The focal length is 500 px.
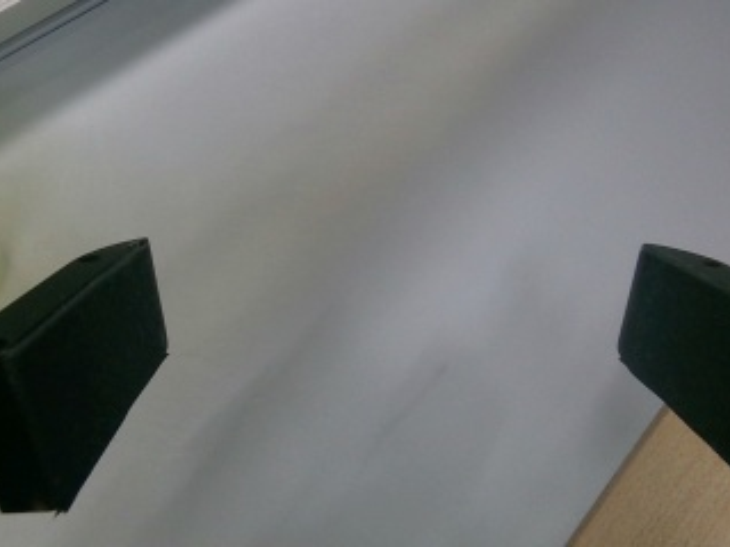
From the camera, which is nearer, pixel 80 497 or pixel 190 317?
pixel 80 497

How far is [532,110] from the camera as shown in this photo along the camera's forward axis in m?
0.170

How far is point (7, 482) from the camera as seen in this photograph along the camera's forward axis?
6.2cm

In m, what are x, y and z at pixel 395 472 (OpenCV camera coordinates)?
(0.007, 0.047, 0.117)

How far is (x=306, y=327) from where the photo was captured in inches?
5.31

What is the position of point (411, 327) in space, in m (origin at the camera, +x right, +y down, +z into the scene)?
(0.013, 0.014, 0.134)

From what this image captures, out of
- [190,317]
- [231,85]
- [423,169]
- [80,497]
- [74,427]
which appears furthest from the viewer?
[231,85]

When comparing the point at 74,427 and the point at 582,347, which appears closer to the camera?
the point at 74,427

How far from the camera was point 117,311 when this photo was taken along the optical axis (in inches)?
3.06

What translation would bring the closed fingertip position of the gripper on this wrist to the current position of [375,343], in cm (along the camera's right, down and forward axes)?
(-0.6, 1.6, 2.0)

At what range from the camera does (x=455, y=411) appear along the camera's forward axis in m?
0.123

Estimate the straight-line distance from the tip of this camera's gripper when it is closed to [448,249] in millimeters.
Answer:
38

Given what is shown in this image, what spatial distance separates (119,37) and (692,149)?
214 millimetres

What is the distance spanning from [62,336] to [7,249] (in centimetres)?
11.0

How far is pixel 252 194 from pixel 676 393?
12.3 centimetres

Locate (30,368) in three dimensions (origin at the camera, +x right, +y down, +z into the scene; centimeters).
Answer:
(-4.1, 1.2, 6.0)

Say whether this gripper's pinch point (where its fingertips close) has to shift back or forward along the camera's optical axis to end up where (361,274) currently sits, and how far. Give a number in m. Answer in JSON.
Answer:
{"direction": "forward", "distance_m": 0.030}

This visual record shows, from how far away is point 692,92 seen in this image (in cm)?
17.2

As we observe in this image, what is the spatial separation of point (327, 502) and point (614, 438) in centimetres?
7.0

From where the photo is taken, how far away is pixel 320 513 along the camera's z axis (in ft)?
0.370

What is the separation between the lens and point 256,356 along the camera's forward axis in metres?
0.131

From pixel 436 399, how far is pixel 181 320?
2.86 inches

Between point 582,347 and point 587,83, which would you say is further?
point 587,83

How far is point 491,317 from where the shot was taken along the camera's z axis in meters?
0.135

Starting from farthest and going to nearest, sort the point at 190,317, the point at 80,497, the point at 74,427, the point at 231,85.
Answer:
the point at 231,85 > the point at 190,317 > the point at 80,497 > the point at 74,427

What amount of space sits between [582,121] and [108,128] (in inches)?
6.45

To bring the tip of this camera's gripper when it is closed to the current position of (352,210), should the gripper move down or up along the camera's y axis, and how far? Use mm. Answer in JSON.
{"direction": "up", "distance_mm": 21}
